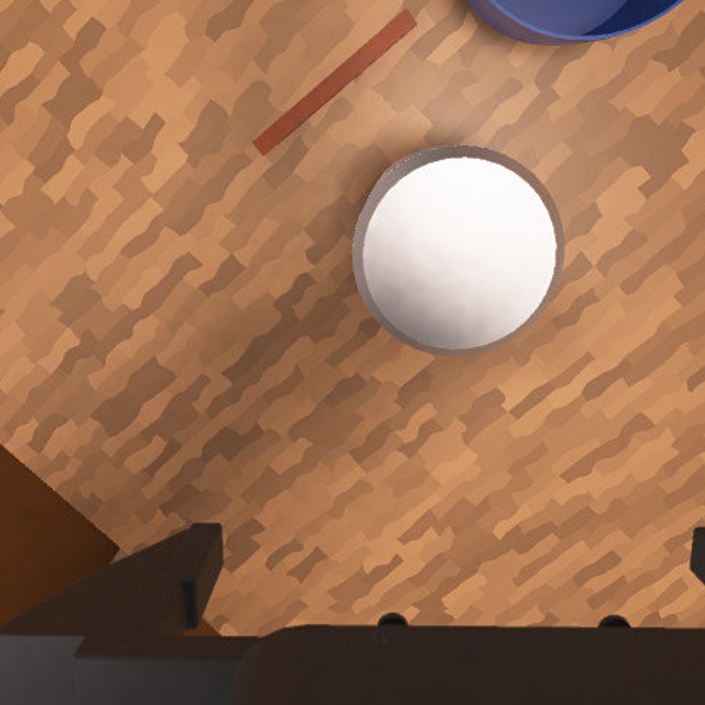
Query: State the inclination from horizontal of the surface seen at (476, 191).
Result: ~0 degrees
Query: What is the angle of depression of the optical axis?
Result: ~73 degrees
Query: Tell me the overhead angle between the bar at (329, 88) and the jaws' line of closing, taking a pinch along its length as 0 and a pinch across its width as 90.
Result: ~39 degrees
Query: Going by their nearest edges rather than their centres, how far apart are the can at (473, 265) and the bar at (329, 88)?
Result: ~1.7 inches
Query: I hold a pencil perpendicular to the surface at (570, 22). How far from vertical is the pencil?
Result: ~0 degrees
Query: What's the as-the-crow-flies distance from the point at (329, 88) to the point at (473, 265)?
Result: ~5.4 inches
